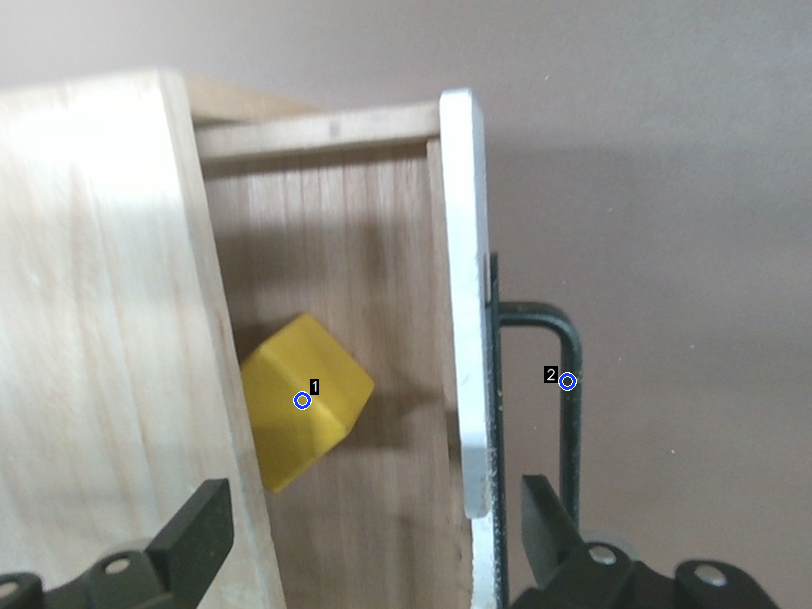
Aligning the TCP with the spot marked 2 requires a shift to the right.
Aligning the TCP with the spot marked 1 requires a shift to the left.
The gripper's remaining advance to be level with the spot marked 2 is 1.8 cm.
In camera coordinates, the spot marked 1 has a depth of 18.1 cm.
